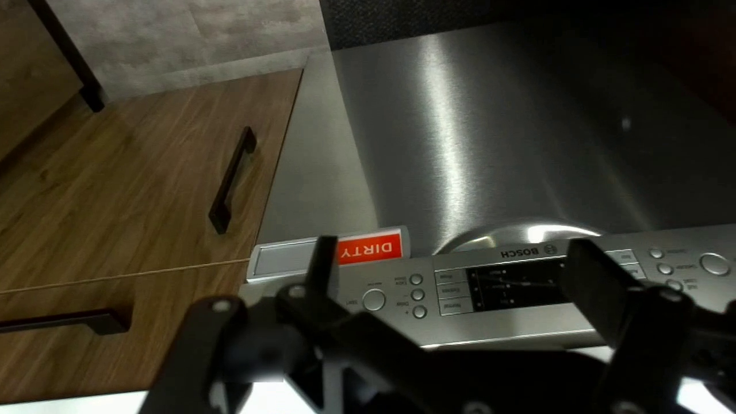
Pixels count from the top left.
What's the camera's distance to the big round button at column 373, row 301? 0.398 m or so.
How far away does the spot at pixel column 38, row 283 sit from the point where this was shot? Roughly 0.539 m.
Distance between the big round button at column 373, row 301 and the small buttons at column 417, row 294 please I'd say 0.042 m.
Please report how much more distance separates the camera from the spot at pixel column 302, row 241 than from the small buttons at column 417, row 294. It's 0.081 m farther away.
